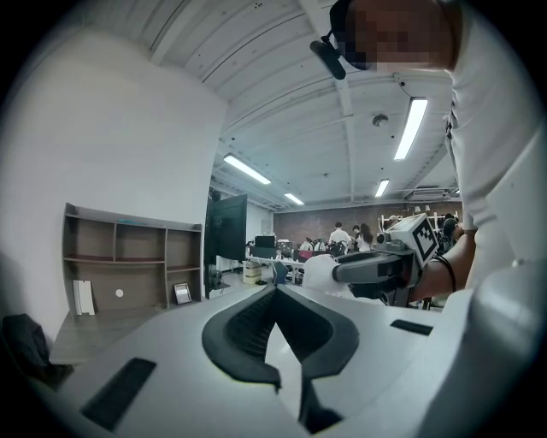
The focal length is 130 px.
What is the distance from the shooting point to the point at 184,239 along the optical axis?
89.7cm

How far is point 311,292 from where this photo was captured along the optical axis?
9.2 cm

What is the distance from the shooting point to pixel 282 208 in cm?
540.6

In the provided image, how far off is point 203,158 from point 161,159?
393 millimetres

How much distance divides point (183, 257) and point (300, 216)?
4.80 m

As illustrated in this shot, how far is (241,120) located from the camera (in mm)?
1630

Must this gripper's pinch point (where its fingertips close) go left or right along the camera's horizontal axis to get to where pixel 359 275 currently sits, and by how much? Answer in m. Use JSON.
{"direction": "right", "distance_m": 0.118}

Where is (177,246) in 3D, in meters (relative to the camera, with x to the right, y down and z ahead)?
(-0.734, 0.205, 0.843)

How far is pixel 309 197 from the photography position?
188.71 inches

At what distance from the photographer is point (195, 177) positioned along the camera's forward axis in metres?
0.99

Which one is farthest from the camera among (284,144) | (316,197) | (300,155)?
(316,197)

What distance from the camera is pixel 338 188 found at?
13.041 feet

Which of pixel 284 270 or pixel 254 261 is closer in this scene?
pixel 284 270

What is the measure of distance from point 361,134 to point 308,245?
233.2 cm

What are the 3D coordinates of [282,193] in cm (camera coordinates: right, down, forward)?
(32.9, -93.1, 445.4)

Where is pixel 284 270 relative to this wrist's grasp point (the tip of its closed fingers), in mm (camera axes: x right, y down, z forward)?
(196, 883, 2165)

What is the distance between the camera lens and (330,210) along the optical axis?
4862 millimetres

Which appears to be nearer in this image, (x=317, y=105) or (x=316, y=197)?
(x=317, y=105)

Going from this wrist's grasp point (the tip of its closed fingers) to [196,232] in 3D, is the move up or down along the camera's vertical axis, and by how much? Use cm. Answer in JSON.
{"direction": "down", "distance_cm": 4.4}

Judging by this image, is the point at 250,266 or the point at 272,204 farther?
the point at 272,204

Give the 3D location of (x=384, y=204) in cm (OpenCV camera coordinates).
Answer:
(426.4, -62.0, 401.7)

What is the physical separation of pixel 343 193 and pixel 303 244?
2.94m

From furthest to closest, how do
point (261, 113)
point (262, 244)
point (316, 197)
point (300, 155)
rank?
point (316, 197)
point (262, 244)
point (300, 155)
point (261, 113)

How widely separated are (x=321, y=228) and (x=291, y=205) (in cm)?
153.9

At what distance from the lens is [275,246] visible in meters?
2.97

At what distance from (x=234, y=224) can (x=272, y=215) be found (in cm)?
416.0

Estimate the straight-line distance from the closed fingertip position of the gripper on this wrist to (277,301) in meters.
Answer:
0.02
